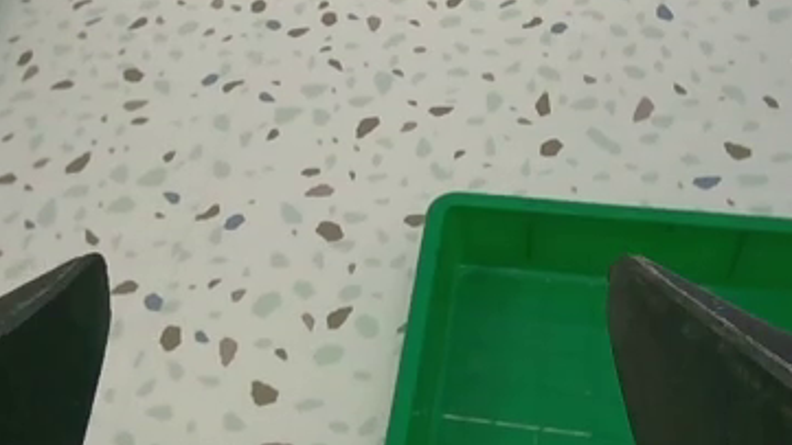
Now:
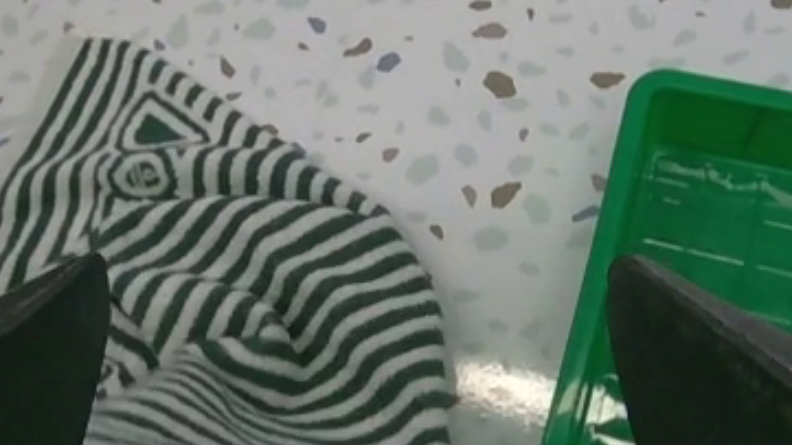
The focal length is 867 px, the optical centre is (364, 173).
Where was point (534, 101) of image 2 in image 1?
[359, 242]
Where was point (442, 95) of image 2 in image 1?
[281, 244]
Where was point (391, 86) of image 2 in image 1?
[237, 240]
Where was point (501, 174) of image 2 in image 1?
[334, 301]
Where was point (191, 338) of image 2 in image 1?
out of view
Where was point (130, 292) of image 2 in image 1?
out of view
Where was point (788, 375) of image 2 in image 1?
on the gripper
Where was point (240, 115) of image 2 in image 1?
hidden
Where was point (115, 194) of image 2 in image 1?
out of view
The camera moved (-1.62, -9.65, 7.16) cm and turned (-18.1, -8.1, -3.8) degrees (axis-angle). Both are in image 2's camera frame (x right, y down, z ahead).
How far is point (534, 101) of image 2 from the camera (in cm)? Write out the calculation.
Match in image 1: (359, 242)
Lens distortion: small
With the camera's turn undone = (359, 242) rotated by (18.1, 8.1, 3.8) degrees = (489, -33)
Shift in y = -33 − 101 = -134 px
Pixels from centre = -33 − 173 = -206 px
Depth = (focal length × move down − pixels from centre × move ahead) / shift = (867 × (-9.65) − (-206) × 7.16) / (-134) = (-8366.55 − (-1474.96)) / (-134) = -6891.59 / (-134) = 51.4 cm
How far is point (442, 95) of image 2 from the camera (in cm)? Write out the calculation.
Match in image 1: (281, 244)
Lens distortion: small
With the camera's turn undone = (281, 244) rotated by (18.1, 8.1, 3.8) degrees = (409, -36)
Shift in y = -36 − 95 = -131 px
Pixels from centre = -36 − 173 = -209 px
Depth = (focal length × move down − pixels from centre × move ahead) / shift = (867 × (-9.65) − (-209) × 7.16) / (-131) = (-8366.55 − (-1496.44)) / (-131) = -6870.11 / (-131) = 52.4 cm
